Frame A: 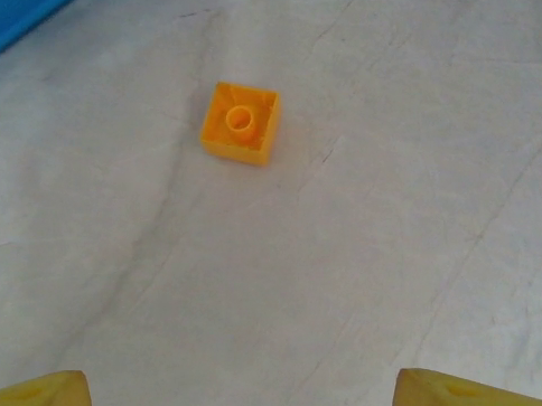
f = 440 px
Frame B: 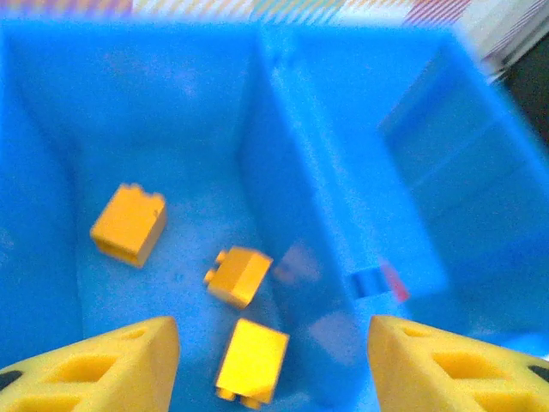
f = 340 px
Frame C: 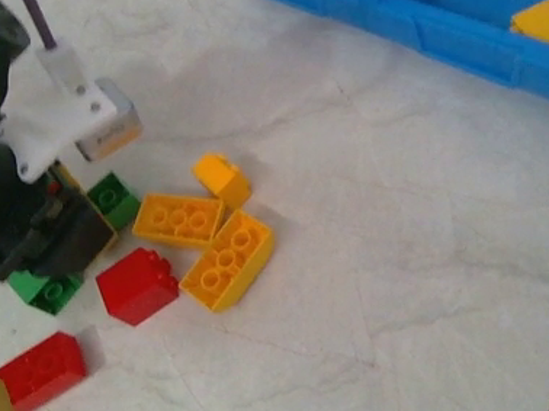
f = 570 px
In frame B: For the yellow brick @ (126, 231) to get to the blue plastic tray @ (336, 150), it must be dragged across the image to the right.
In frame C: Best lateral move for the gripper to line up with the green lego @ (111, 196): left.
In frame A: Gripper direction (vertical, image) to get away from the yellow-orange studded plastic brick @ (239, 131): down.
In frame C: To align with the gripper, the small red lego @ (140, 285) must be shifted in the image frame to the right.
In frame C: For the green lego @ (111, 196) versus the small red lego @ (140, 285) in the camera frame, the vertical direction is up.
